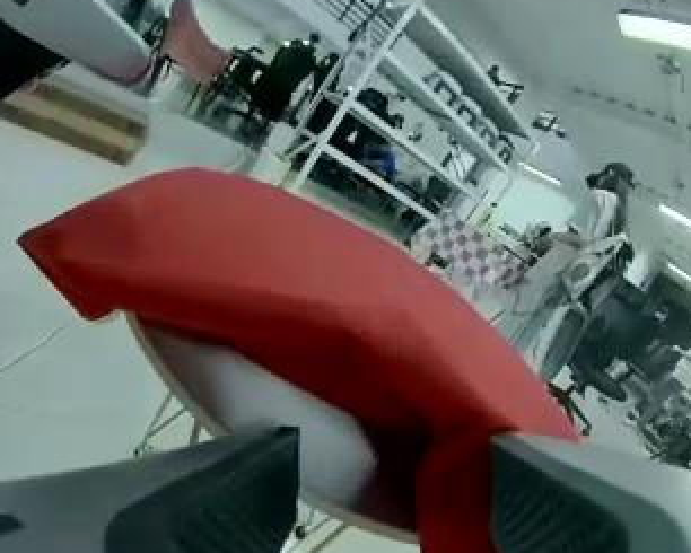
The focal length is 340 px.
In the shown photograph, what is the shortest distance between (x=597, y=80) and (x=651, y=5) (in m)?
1.457

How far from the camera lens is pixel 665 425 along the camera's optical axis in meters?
3.213

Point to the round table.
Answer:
(249,398)

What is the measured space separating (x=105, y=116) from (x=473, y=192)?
3.134 meters

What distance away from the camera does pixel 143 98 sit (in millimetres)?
2202

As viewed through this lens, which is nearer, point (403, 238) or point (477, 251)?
point (477, 251)

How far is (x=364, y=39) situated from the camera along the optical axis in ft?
7.708

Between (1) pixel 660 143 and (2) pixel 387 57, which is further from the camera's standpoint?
(1) pixel 660 143

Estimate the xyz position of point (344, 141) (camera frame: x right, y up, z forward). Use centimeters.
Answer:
(-3.1, 154.5, 372.4)

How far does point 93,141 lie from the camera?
1.706m

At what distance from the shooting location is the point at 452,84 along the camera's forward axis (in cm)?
251.1

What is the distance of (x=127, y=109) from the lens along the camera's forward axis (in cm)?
206.6

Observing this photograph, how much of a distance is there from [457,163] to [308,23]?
4.562m

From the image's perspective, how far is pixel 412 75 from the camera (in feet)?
7.315

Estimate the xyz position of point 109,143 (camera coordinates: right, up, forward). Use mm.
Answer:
(-1416, 766, 1759)

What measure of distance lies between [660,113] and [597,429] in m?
3.218

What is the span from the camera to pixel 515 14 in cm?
263.1

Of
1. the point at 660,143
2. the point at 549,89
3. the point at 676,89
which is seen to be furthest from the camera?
the point at 549,89
